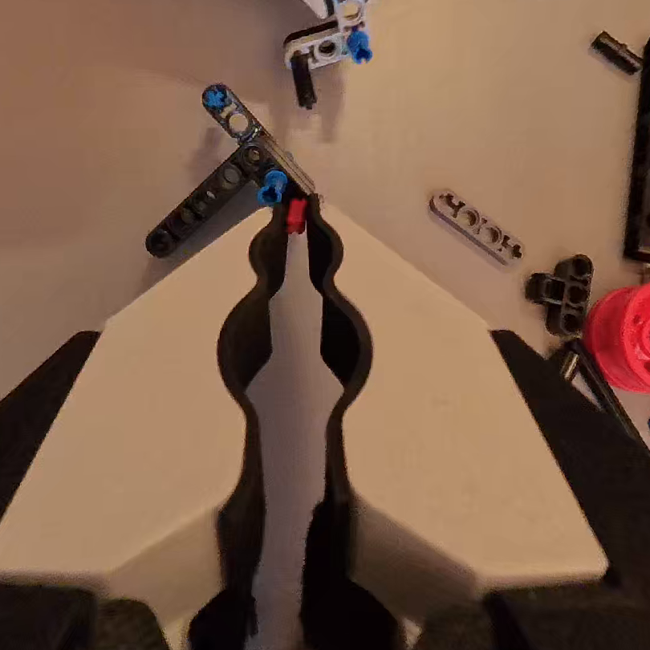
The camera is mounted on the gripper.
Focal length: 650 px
Of the two, the point at (x=348, y=230) and the point at (x=126, y=177), which is closest to the camera?
=> The point at (x=348, y=230), by the look of it.
i need the depth for the point at (x=549, y=157)
=> Maybe 7.6 in.
Quick one: the point at (x=513, y=584) or the point at (x=635, y=278), which is farther out from the camera?
=> The point at (x=635, y=278) is the more distant one.
For the log: distance between the point at (x=294, y=330) and the point at (x=126, y=177)?
=> 2.5 in or so.
Find the depth of the point at (x=643, y=16).
=> Around 7.9 in.
How far away from the viewer does the point at (x=294, y=330) sit?
=> About 7.1 in.
If I drew a straight line from the point at (x=549, y=157) to the point at (x=513, y=584), how long would it be?
=> Looks like 6.1 in.
The point at (x=635, y=278) to the point at (x=348, y=230), how far?
=> That's roughly 4.6 in.
